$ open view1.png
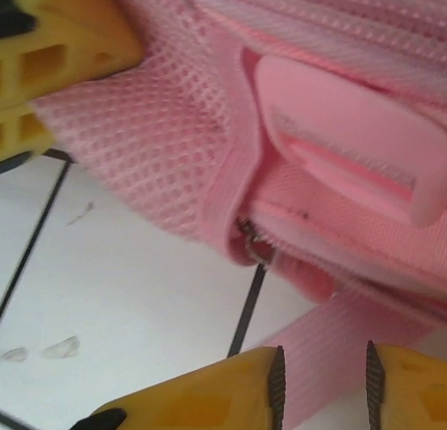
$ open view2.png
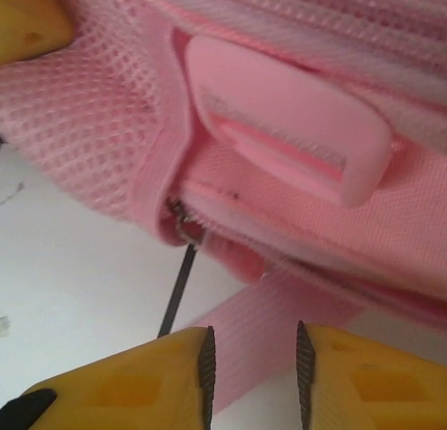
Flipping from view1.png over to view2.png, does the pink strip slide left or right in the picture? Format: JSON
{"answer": "left"}
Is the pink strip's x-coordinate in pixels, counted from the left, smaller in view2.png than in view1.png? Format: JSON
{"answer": "yes"}
